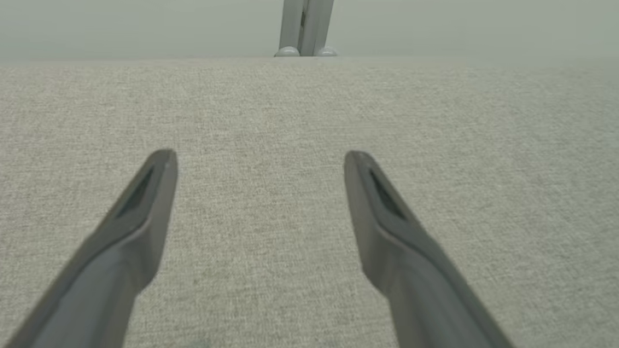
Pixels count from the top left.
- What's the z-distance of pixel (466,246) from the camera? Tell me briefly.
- 205 millimeters or so.
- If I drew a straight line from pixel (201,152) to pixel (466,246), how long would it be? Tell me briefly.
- roughly 140 millimeters
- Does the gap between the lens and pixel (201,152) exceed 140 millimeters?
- Yes
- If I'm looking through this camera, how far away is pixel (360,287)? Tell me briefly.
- Somewhere near 179 millimeters.
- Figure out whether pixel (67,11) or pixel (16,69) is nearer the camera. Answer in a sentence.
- Pixel (16,69) is closer to the camera.
